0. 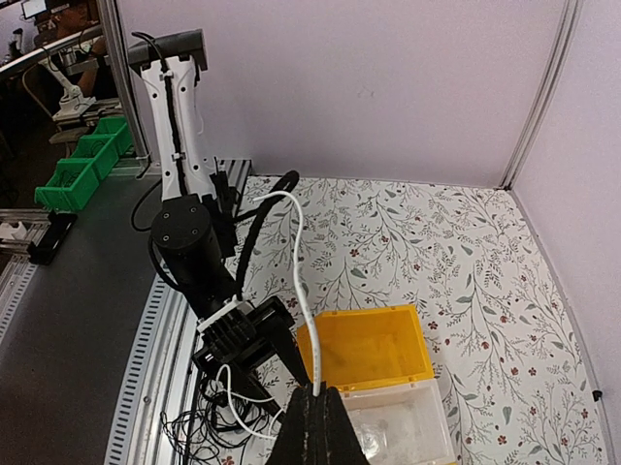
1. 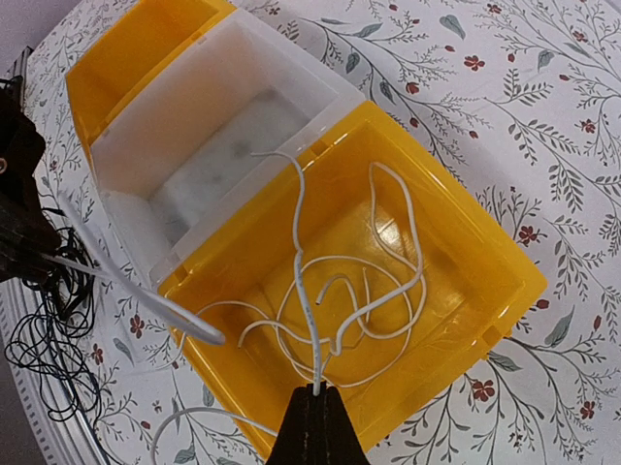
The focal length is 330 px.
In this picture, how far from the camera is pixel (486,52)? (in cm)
22.0
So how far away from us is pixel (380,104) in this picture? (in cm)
23.2
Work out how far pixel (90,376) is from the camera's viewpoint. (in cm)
24.4
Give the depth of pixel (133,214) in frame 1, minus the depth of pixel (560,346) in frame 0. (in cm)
-26.5
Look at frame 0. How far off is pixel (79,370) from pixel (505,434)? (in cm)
71.3
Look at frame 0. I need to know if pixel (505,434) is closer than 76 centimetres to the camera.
yes
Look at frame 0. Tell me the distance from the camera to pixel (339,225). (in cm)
69.4
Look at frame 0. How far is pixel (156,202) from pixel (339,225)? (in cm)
43.5
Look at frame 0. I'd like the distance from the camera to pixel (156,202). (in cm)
73.1
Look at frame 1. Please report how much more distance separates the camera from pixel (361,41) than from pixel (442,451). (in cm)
7.5
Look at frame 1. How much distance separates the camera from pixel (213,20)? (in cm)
18.7
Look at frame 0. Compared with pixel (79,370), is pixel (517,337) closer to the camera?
no
